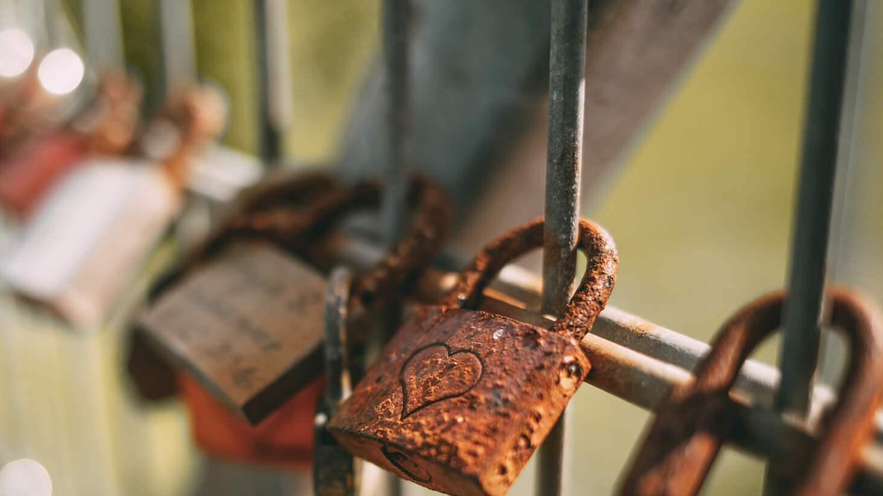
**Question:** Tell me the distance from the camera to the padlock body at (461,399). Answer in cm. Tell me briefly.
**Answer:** Looks like 18.7 cm.

